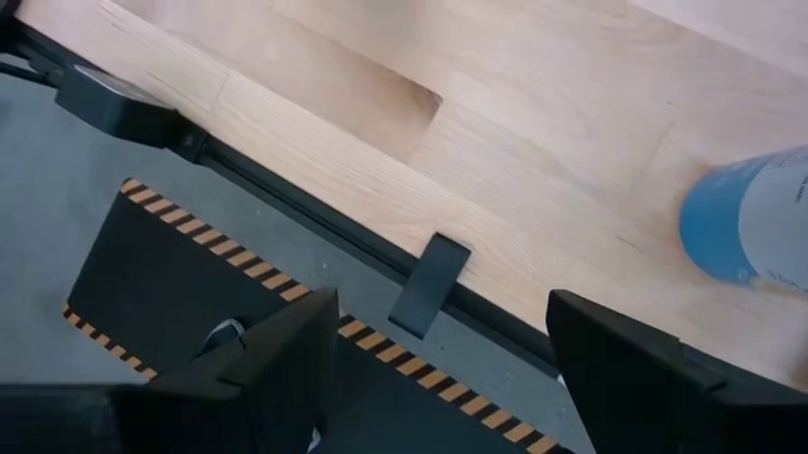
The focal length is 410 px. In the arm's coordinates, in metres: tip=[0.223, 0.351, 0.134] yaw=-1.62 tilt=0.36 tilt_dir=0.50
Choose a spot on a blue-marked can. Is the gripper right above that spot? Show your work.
Blue-marked can: at (745, 207)
Where the gripper would land: (468, 248)
Error right in the picture ~ 0.114 m
Error up in the picture ~ 0.026 m
Picture right, in the arm's axes = (cos(yaw), sin(yaw)) = (cos(-1.62), sin(-1.62)) = (-0.049, -0.999)
Picture up, in the arm's axes = (-sin(yaw), cos(yaw)) = (0.999, -0.049)
Move = error right * picture right + error up * picture up = 0.114 * (-0.049, -0.999) + 0.026 * (0.999, -0.049) = (0.020, -0.115) m
New position = tip + move = (0.223, 0.351) + (0.020, -0.115) = (0.243, 0.236) m
Length of the move = sqrt(0.020**2 + (-0.115)**2) = 0.117 m
Lined up (within 0.02 m)? 0.117 >= 0.02, so no
